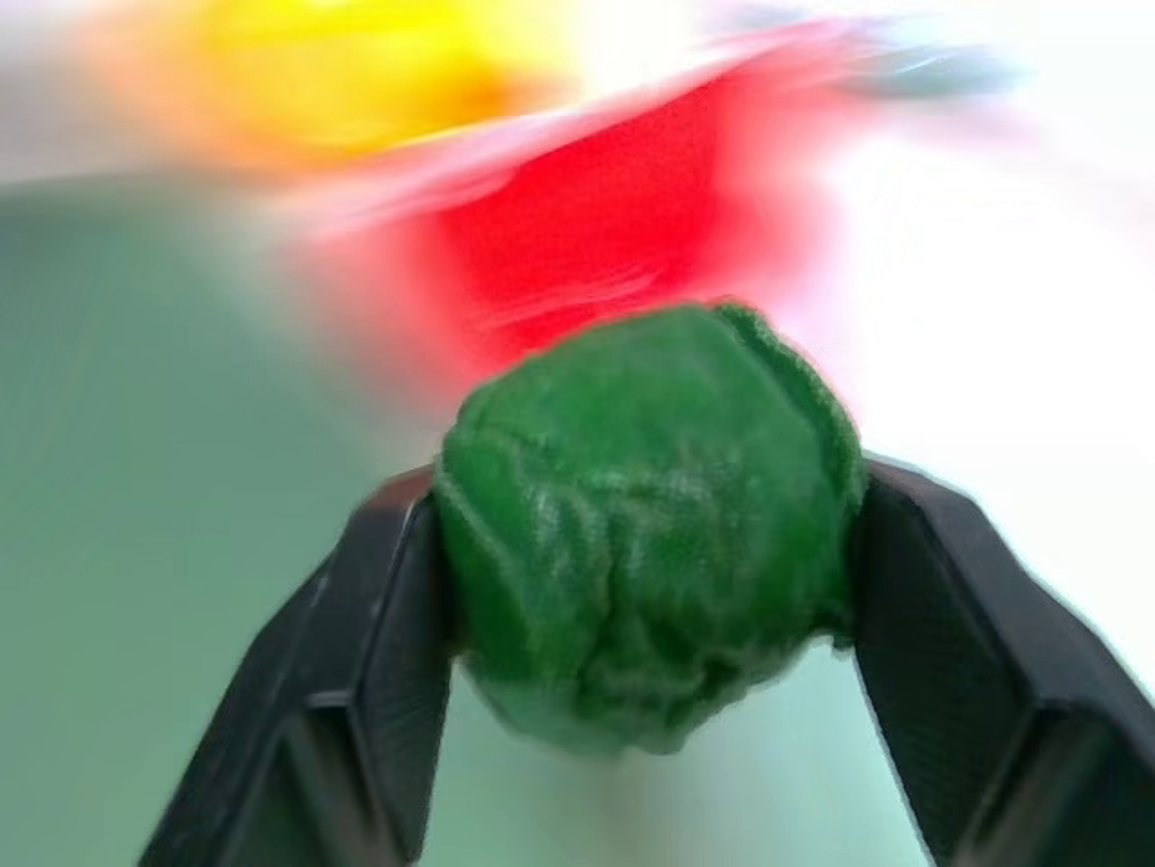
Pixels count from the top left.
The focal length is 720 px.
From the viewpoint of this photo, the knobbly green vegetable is 7 centimeters away.
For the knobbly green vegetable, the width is 5 centimeters.
